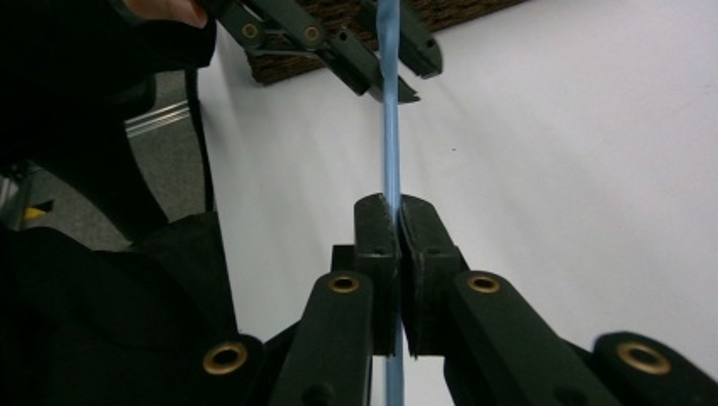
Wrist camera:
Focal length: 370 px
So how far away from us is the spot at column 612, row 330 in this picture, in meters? 0.210 m.
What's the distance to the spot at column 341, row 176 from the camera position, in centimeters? 29.0 cm.
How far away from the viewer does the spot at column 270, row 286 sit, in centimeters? 24.9 cm.
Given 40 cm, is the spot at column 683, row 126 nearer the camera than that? Yes.
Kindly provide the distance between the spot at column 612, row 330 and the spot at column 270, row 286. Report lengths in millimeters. 210 mm.
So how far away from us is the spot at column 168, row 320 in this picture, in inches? 12.8 in.
